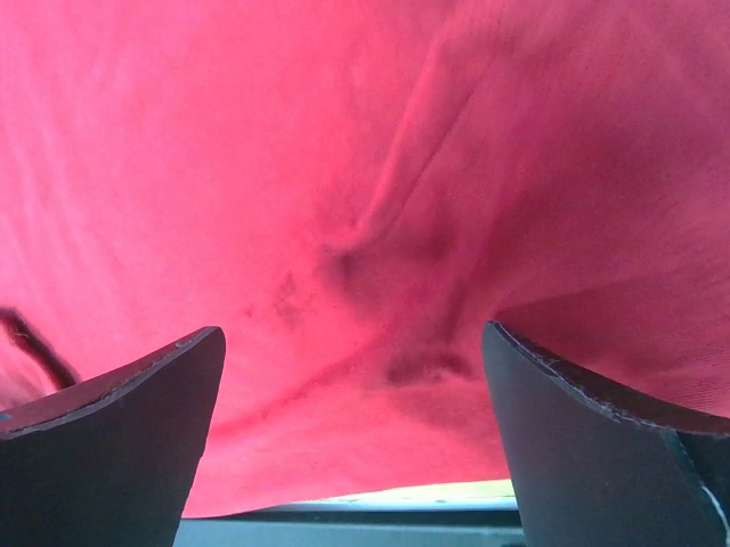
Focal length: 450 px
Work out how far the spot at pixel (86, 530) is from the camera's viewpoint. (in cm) roughly 7.7 cm
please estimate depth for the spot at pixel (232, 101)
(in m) roughly 0.162 m
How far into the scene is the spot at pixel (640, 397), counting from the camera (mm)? roughly 85 mm
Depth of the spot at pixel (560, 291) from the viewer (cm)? roughly 13.4 cm
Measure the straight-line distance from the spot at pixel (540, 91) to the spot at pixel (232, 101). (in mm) roughly 105 mm
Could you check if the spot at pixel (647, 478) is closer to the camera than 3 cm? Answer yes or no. no
